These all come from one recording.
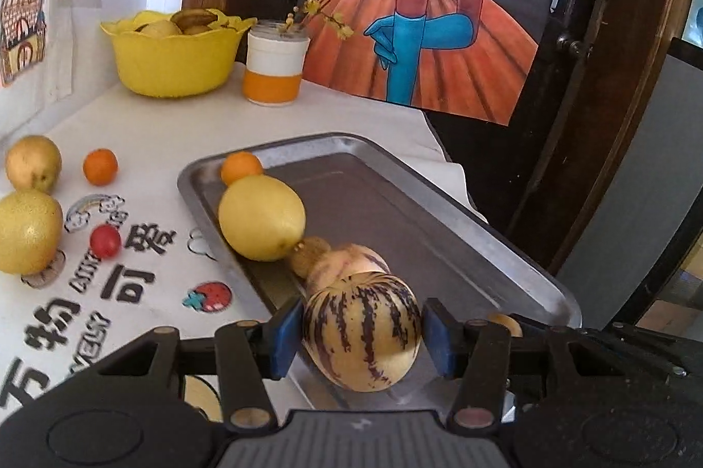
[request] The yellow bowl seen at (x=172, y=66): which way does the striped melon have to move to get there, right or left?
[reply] Left.
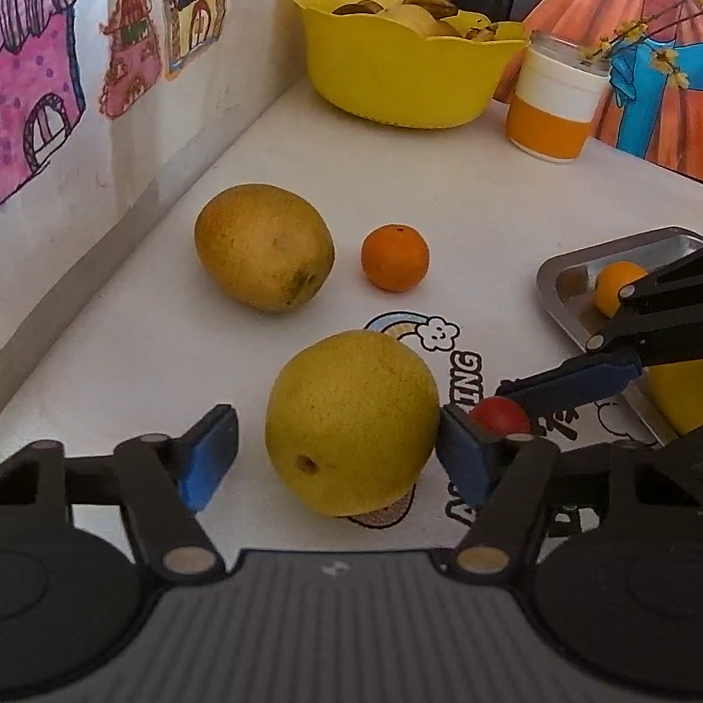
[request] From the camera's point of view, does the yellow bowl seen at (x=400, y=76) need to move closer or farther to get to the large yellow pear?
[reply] Closer.
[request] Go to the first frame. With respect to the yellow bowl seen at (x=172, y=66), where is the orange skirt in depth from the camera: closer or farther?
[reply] Farther.
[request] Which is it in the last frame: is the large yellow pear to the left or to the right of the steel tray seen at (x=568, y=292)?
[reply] Left.
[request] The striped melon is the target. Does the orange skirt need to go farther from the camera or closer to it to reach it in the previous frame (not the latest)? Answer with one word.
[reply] Closer.
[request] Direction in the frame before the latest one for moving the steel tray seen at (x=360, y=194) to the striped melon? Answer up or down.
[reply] Down.
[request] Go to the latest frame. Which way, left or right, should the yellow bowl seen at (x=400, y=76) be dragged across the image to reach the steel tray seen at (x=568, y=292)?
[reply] Right.
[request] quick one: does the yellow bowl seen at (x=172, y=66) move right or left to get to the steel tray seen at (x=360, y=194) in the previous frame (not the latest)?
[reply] Right.
